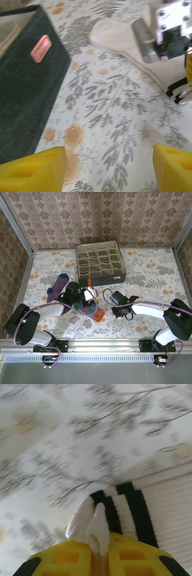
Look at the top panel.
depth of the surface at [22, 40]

203 mm from the camera.

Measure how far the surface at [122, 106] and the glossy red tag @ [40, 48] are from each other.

Estimated: 147 mm.

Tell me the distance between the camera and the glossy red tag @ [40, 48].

Estimated at 233 mm.

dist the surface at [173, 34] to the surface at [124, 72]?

They're about 156 mm apart.

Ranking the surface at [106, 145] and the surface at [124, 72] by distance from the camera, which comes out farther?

The surface at [124, 72] is the more distant one.

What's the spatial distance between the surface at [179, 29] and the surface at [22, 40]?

My estimate is 183 mm.

